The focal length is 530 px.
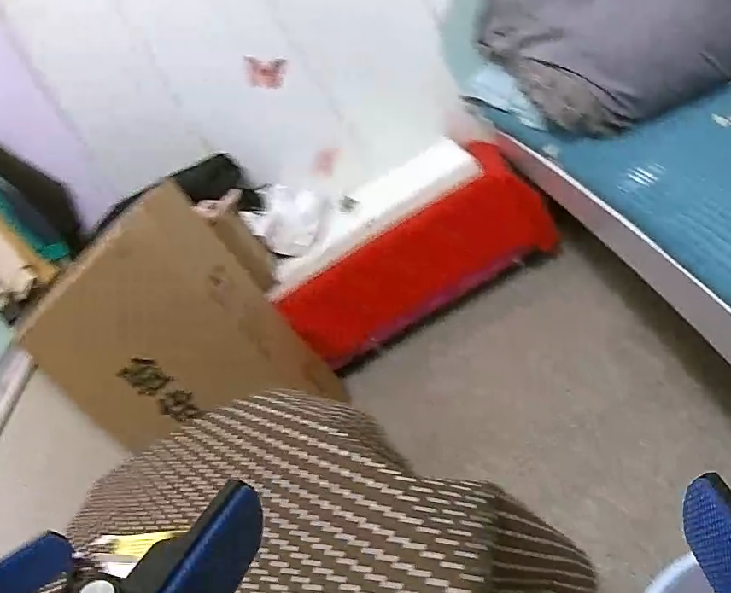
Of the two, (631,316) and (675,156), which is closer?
(675,156)

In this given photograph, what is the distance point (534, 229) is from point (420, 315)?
417 millimetres

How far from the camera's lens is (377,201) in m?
1.54

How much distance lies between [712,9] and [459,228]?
34.40 inches

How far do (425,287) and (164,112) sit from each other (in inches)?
39.21

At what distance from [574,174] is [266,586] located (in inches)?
38.51

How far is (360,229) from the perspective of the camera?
4.785 ft

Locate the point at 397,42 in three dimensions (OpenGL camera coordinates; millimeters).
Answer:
(68, 783, -1491)

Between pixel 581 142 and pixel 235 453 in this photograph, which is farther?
pixel 581 142

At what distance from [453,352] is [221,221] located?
0.74 meters

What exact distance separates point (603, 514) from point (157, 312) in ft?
3.23

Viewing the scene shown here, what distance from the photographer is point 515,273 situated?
1.57 m

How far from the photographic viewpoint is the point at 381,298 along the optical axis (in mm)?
1498

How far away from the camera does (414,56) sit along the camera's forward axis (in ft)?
4.98

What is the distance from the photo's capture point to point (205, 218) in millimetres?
1361

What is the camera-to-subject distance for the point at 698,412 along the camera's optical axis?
0.88m

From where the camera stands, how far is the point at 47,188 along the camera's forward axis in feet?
4.52

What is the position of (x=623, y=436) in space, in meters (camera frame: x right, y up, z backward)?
(0.522, -0.286, -0.956)

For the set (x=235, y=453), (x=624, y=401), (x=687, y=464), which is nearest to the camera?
(x=235, y=453)

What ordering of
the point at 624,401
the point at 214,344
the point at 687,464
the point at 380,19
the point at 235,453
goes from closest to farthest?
the point at 235,453
the point at 687,464
the point at 624,401
the point at 214,344
the point at 380,19

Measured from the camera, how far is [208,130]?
157.1cm

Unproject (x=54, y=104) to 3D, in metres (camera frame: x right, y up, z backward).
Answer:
(-1.050, 0.629, -1.429)

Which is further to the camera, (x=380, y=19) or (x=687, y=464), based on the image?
(x=380, y=19)
